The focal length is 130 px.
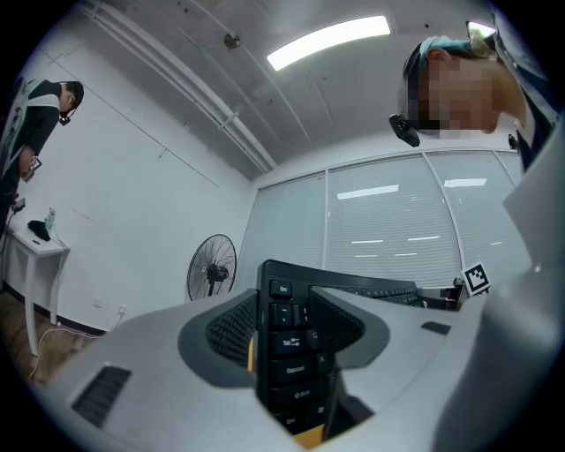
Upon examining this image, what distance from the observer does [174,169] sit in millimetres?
940

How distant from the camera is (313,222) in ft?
3.32

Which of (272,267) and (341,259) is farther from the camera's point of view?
(341,259)

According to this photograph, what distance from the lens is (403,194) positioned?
2.484 ft

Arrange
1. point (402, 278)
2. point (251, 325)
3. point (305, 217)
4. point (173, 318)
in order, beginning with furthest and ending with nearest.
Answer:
point (305, 217)
point (402, 278)
point (251, 325)
point (173, 318)

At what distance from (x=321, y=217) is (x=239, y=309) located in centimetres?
98.5

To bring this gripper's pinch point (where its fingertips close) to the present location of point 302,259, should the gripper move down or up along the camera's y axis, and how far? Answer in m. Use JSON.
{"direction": "down", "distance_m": 0.196}

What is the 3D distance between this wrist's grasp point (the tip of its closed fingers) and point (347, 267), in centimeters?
86.2

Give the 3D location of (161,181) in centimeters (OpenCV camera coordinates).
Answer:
(-102.7, -37.7, 86.3)

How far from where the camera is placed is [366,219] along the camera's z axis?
2.779 ft

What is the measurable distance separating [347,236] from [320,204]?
0.33 metres

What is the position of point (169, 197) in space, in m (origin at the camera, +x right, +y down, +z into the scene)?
(-0.983, -0.248, 0.934)

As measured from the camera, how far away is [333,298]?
0.07 metres

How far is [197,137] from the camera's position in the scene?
107.8 centimetres

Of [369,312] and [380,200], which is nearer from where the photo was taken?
[369,312]

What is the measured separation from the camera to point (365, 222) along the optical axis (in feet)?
2.78

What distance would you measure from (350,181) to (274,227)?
2.439 feet

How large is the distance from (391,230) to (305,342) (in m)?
0.98

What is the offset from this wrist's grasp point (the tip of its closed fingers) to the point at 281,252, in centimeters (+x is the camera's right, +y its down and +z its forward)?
(-2.8, 16.7, 96.0)

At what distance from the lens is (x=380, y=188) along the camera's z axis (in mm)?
845

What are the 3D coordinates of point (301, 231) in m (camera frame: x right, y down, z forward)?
(0.140, 0.046, 1.038)

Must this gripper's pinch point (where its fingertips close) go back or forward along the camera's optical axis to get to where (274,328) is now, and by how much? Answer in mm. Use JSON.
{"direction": "back", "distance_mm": 31}

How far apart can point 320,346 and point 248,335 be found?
53 millimetres

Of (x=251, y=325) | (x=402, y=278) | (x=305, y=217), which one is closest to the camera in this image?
(x=251, y=325)

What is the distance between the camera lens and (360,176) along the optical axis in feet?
3.06

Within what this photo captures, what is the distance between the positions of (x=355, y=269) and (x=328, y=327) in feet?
2.91
